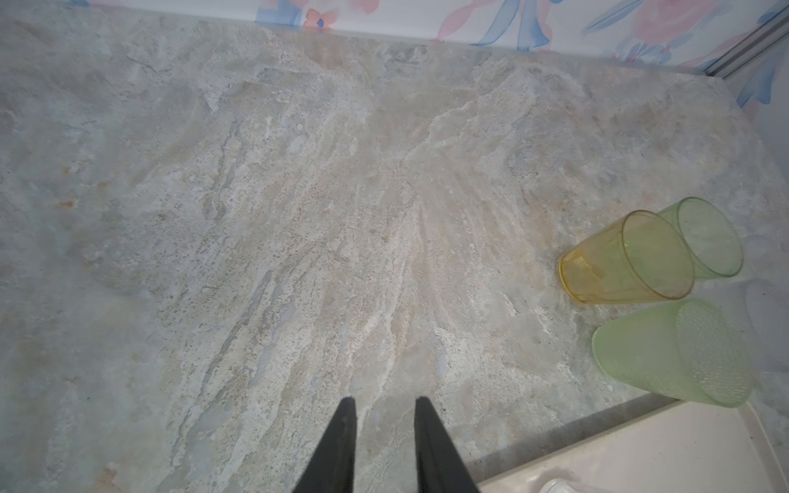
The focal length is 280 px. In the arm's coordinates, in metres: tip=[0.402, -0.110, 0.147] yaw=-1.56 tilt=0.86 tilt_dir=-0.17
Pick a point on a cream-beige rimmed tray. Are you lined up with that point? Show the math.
Cream-beige rimmed tray: at (694, 447)
Where the gripper would land if lowered straight down: (350, 387)
Error right in the image ≈ 0.337 m
Error up in the image ≈ -0.058 m
Image right, in the arm's axes = (cos(yaw), sin(yaw)) = (cos(-1.56), sin(-1.56)) = (0.011, -1.000)
Image up, in the arm's axes = (-sin(yaw), cos(yaw)) = (1.000, 0.011)
Move = error right × image right + error up × image up = 0.337 × (0.011, -1.000) + (-0.058) × (1.000, 0.011) = (-0.054, -0.338) m
New position = tip + move = (0.402, -0.110) + (-0.054, -0.338) = (0.348, -0.448) m
Length of the move = √((-0.054)² + (-0.338)²) = 0.342 m
Lined up (within 0.02 m)? 0.342 ≥ 0.02, so no
